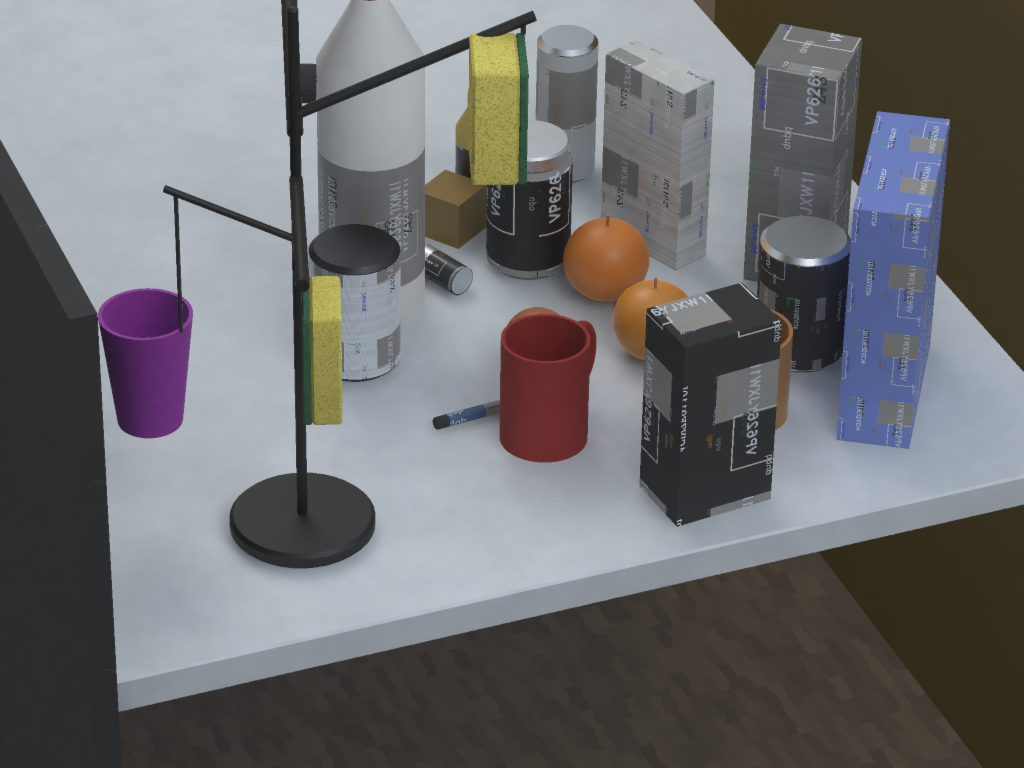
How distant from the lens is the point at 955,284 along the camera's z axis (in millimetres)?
3920

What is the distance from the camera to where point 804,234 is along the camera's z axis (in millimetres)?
3204

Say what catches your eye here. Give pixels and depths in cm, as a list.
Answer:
- sponge (498, 109): 278.8 cm
- battery (446, 271): 331.4 cm

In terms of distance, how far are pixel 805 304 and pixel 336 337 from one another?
1.836 ft

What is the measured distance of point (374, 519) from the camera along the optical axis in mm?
3039

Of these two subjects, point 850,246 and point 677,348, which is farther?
point 850,246

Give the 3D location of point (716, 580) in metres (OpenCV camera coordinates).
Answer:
(0.225, 0.216, 4.350)

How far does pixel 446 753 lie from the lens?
4.096m

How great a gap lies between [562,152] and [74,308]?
2.277 ft

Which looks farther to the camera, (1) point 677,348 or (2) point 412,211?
(2) point 412,211

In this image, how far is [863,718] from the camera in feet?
13.628

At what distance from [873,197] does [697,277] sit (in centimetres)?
33.3

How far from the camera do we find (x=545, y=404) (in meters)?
3.094

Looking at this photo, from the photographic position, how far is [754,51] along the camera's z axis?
14.062 ft

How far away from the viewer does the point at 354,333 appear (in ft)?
10.446

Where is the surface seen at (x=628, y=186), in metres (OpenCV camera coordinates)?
(0.099, -0.168, 3.363)

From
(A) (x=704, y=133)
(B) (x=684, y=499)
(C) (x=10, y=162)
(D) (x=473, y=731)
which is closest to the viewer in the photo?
(C) (x=10, y=162)

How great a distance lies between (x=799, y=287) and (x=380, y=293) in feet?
1.107
